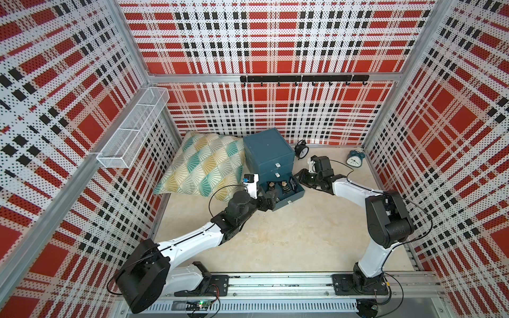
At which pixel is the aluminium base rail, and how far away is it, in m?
(403, 292), 0.674 m
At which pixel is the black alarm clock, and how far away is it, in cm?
(301, 150), 112.4 cm
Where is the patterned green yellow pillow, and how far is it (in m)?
(209, 165), 0.943 m
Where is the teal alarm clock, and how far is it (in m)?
(355, 158), 1.098 m
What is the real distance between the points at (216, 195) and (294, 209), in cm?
38.5
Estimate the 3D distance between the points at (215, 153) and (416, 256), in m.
1.047
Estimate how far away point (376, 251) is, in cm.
56.0
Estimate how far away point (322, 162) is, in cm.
76.0
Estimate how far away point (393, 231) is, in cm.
48.9
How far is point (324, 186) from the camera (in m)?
0.726
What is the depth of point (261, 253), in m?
0.837
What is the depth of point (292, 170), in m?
1.014
